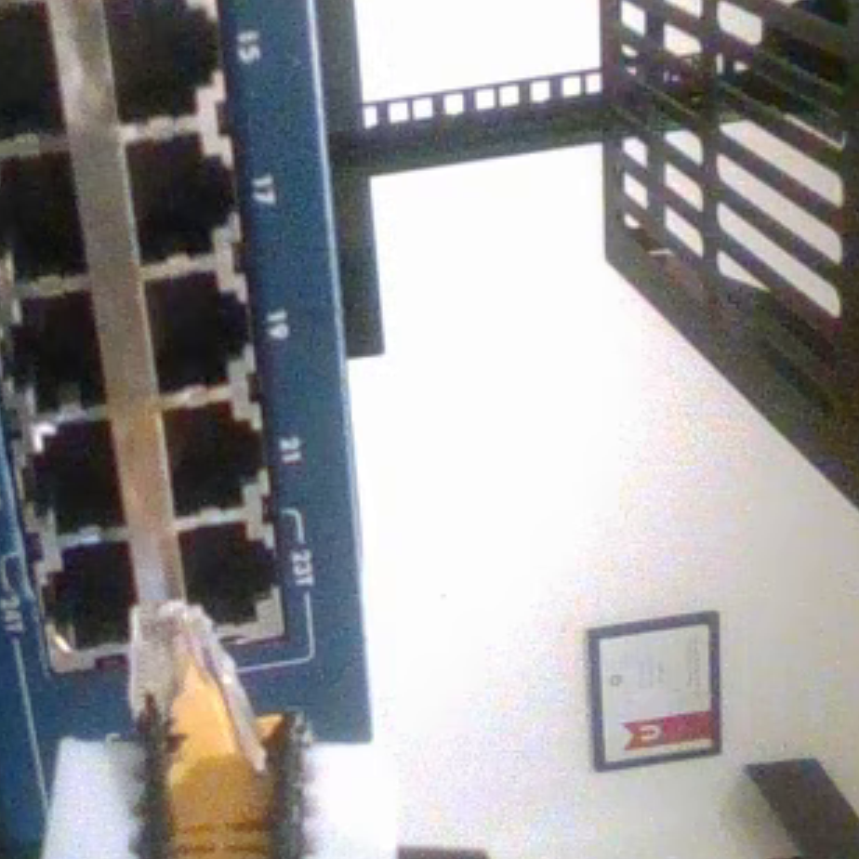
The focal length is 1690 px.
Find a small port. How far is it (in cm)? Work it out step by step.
Pixel: (182, 196)
Edges: (174, 138), (191, 251)
Apparent size = √((191 − 174)² + (251 − 138)²) = 114 px
Actual size ≈ 1.1 cm
Distance = focal length × actual size ÷ apparent size = 1690 × 1.1 ÷ 114 = 16.3 cm
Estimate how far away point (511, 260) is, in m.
2.974
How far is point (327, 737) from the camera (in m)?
0.191
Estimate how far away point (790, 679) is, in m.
3.543
